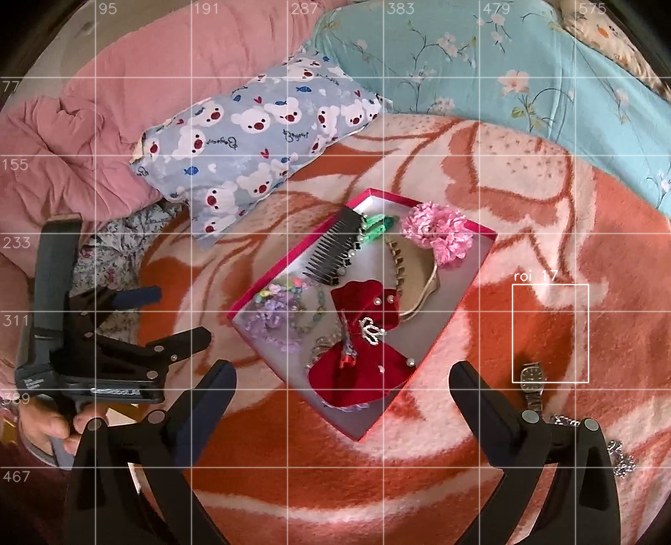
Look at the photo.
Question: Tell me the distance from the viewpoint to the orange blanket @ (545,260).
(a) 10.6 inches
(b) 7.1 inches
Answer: a

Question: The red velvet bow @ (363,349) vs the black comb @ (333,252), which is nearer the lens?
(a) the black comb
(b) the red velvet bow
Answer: b

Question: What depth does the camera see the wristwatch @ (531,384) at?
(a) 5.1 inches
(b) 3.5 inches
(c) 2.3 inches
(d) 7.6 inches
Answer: d

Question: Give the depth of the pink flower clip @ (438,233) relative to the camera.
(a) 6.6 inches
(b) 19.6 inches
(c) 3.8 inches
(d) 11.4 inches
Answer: d

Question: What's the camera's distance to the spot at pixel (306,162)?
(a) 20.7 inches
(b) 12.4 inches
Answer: a

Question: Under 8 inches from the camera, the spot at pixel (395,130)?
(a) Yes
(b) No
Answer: b

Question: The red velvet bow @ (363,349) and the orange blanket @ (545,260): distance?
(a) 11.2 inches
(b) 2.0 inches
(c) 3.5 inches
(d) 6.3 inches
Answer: a

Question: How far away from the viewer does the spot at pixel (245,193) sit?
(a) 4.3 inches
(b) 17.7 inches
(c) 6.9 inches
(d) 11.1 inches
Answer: b

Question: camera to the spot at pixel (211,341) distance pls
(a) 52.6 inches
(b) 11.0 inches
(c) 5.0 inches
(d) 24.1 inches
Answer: b

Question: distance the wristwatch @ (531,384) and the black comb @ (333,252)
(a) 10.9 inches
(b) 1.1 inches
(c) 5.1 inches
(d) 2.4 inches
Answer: a

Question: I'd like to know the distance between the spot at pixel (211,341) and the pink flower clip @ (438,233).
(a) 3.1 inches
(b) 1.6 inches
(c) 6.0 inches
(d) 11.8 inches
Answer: d

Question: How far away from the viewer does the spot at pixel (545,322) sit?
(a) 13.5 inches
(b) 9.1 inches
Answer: b

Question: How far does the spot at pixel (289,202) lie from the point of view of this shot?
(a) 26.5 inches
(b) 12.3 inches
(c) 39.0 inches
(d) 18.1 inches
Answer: d

